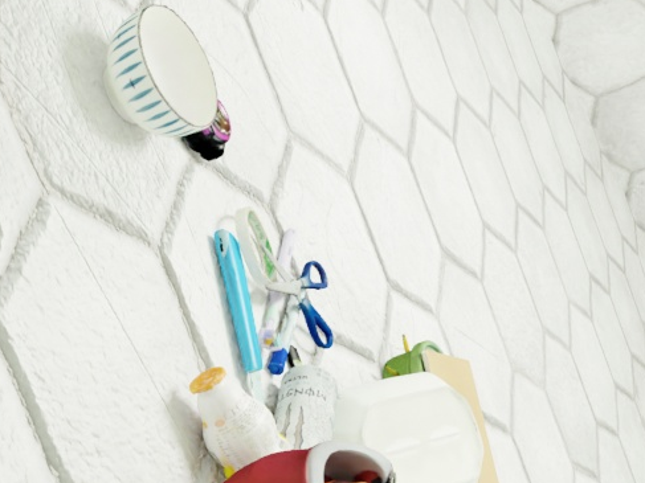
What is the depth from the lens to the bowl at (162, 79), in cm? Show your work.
Edges: (162, 5), (162, 136)
Actual span across the line of sight ≈ 11.7 cm
Span in pixels = 136 - 5 = 131 px
Focal length ≈ 1220 px
Depth = focal length · actual span / span in pixels = 1220 · 11.7 / 131 = 109.0 cm
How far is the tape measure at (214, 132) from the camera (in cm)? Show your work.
Edges: (224, 108), (187, 147)
Actual span across the line of sight ≈ 5.3 cm
Span in pixels = √((224 - 187)² + (147 - 108)²) = 54 px
Depth = focal length · actual span / span in pixels = 1220 · 5.3 / 54 = 119.7 cm
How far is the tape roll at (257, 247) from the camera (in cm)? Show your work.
Edges: (244, 208), (269, 284)
Actual span across the line of sight ≈ 8.0 cm
Span in pixels = √((269 - 244)² + (284 - 208)²) = 80 px
Depth = focal length · actual span / span in pixels = 1220 · 8.0 / 80 = 122.0 cm
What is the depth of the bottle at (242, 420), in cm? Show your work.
Edges: (208, 368), (255, 461)
Actual span across the line of sight ≈ 9.0 cm
Span in pixels = √((255 - 208)² + (461 - 368)²) = 104 px
Depth = focal length · actual span / span in pixels = 1220 · 9.0 / 104 = 105.6 cm
